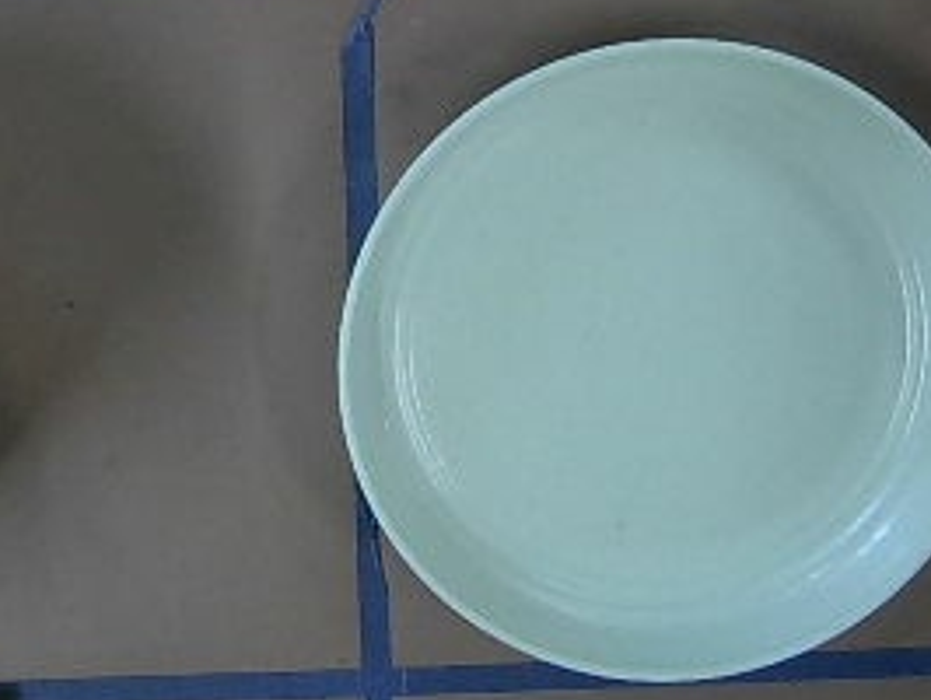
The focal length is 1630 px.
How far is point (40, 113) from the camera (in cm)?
50.0
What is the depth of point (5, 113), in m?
0.500
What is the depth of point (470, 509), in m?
0.506
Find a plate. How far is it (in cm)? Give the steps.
Position in the image: (673, 355)
Edges: (673, 40), (673, 677)
Size in pixels = 677 - 40 = 637 px
Physical size ≈ 19.9 cm
Distance from the camera = focal length · physical size / size in pixels = 1630 · 19.9 / 637 = 50.9 cm
